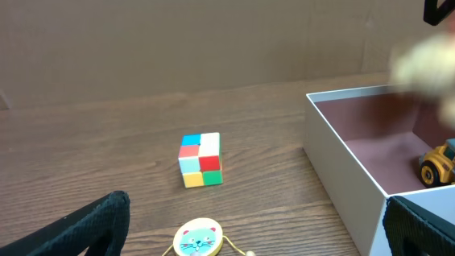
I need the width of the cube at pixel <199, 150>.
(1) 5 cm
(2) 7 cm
(1)
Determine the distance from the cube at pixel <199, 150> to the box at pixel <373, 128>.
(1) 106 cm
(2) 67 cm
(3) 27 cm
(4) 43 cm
(3)
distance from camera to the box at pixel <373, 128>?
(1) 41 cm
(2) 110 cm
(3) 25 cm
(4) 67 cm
(1)
